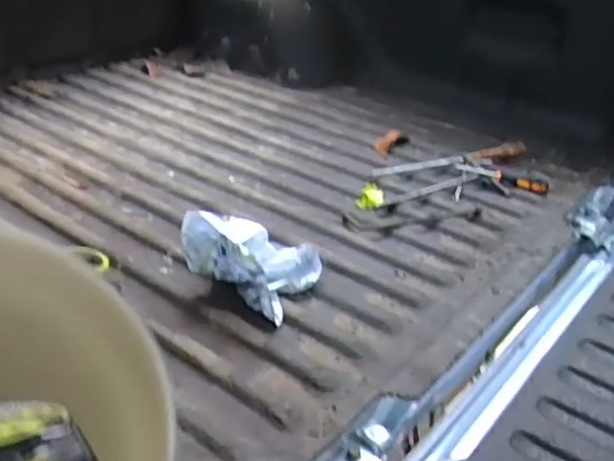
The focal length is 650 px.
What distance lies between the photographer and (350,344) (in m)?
0.88

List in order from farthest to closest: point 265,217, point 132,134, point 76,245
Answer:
point 132,134 → point 265,217 → point 76,245

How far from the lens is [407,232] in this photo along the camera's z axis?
3.727ft

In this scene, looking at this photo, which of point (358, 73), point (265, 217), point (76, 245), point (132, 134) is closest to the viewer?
point (76, 245)

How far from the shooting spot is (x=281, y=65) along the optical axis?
1.80 metres

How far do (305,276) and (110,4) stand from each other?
3.873 feet

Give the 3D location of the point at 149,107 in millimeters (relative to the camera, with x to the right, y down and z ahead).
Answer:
(-398, -310, 1644)

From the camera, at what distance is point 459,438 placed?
82.5 cm

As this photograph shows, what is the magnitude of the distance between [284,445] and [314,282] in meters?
0.30

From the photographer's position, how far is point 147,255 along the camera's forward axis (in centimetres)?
105.0

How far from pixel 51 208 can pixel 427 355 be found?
703mm

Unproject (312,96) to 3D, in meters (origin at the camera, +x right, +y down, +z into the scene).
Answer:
(0.014, -0.347, 1.687)

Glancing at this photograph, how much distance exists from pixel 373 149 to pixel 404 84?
0.36 metres

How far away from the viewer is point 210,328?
2.939 feet

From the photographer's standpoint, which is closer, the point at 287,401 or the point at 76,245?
the point at 287,401

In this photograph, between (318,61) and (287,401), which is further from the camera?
(318,61)

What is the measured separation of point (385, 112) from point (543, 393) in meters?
0.93

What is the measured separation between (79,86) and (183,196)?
2.303ft

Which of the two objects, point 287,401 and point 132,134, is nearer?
point 287,401

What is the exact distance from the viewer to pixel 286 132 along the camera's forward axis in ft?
4.95

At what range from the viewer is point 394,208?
1.21m

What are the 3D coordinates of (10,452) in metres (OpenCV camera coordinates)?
(-0.098, 0.073, 0.214)

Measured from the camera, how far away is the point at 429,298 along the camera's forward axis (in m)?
0.98
